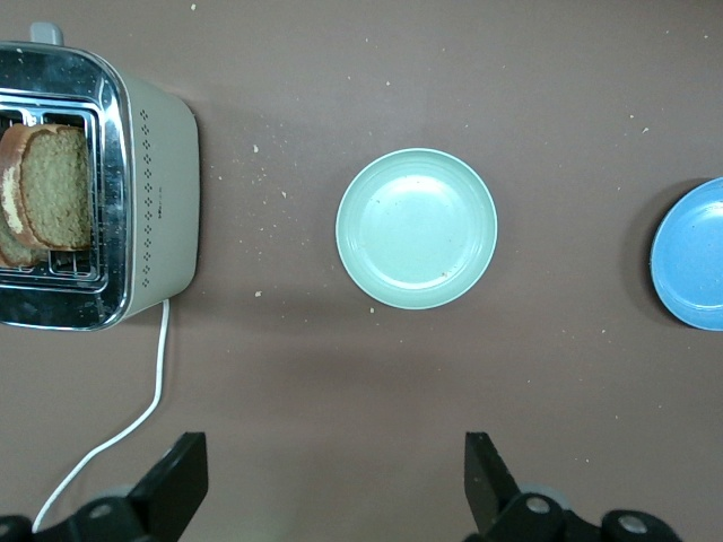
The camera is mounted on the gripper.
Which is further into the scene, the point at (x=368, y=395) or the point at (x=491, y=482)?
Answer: the point at (x=368, y=395)
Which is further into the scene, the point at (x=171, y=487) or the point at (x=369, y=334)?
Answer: the point at (x=369, y=334)
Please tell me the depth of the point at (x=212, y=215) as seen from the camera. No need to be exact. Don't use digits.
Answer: five hundred sixty-two millimetres
